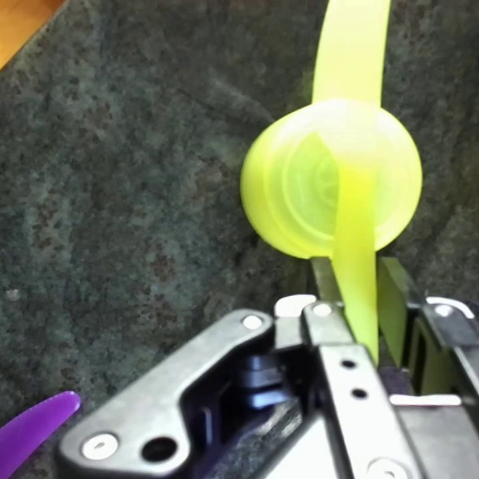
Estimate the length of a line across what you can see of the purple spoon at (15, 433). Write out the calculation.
Real span ~ 2.0 cm
Endpoints: (6, 424), (33, 451)
Apparent span = sqrt((33 - 6)**2 + (451 - 424)**2) = 38 px
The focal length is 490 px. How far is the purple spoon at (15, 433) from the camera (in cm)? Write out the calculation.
Distance = focal length * real span / apparent span = 490 * 2.0 / 38 = 25.8 cm
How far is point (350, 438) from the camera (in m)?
0.075
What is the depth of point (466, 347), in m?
0.104
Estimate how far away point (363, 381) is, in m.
0.093
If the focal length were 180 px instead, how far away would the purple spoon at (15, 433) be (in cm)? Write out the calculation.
Distance = focal length * real span / apparent span = 180 * 2.0 / 38 = 9.5 cm
